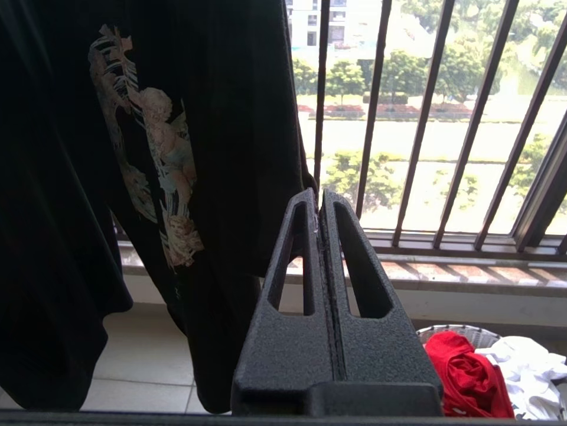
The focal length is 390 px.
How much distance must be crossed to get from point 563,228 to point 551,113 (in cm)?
40.3

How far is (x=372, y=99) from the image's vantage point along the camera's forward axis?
940 millimetres

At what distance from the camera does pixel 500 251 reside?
45.63 inches

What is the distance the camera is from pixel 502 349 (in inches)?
35.03

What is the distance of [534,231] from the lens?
1.14 meters

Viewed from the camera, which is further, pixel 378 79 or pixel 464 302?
pixel 464 302

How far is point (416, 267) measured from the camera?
1181 millimetres

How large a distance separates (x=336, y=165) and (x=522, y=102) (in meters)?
0.48

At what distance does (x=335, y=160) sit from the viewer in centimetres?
107.4

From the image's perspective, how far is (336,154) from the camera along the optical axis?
3.485 ft

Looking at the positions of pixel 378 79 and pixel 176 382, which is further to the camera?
pixel 176 382

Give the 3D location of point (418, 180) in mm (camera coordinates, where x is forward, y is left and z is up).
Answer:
(1093, -381, 92)

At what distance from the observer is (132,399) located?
1.16 metres

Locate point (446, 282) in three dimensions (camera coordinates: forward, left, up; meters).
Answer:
(1.131, -0.479, -0.204)

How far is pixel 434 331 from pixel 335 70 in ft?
2.22

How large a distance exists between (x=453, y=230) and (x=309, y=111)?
600 mm

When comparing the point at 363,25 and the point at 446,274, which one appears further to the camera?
the point at 446,274
